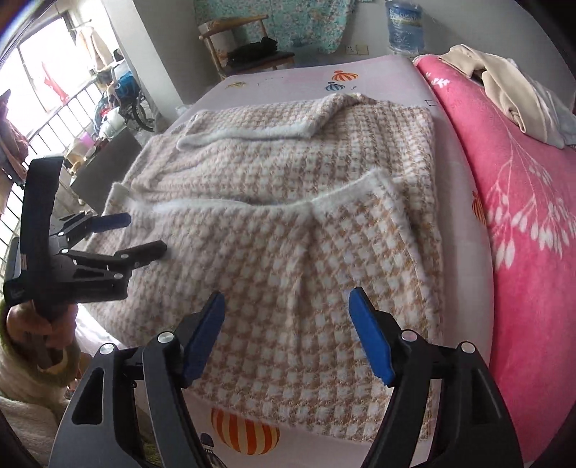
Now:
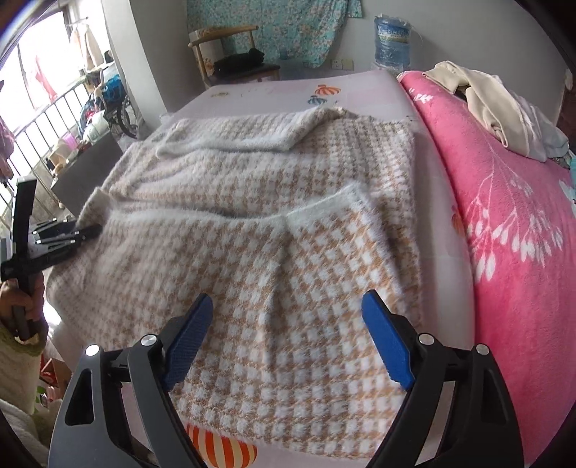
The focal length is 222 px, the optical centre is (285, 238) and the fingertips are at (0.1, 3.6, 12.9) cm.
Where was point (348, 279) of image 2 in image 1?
[372, 263]
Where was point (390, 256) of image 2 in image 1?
[413, 241]
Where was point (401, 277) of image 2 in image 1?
[424, 262]
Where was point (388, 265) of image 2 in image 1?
[411, 249]
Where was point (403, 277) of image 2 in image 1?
[425, 262]
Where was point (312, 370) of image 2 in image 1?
[337, 353]
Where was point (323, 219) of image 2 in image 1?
[347, 204]
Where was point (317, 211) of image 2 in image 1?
[341, 197]
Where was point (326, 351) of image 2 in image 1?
[351, 333]
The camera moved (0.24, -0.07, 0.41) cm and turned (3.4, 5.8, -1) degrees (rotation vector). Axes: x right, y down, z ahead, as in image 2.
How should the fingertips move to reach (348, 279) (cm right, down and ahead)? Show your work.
Same point in image 1: (372, 263)
Lens distortion: small
With the camera's turn undone = (372, 263) rotated by (-3.4, -5.8, 1) degrees = (347, 277)
Parallax in y = 277 - 279 = -2 px, too small to triangulate
Depth by eye ≈ 15.0 cm
Right of the camera ≈ 4.4 cm
Down from the camera ≈ 2.9 cm
From the fingertips = (right, down, depth) - fingertips = (4.4, 2.9, 15.0) - (0.1, 3.6, 12.9) = (4.3, -0.7, 2.1) cm
Between the fingers? no
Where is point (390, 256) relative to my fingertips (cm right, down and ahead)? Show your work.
Same point in image 1: (413, 241)
Lens distortion: too large to triangulate
Depth by eye ≈ 13.9 cm
Right of the camera ≈ 7.1 cm
Down from the camera ≈ 1.3 cm
From the fingertips = (right, down, depth) - fingertips = (7.1, 1.3, 13.9) - (0.1, 3.6, 12.9) = (7.0, -2.3, 1.0) cm
Between the fingers? no
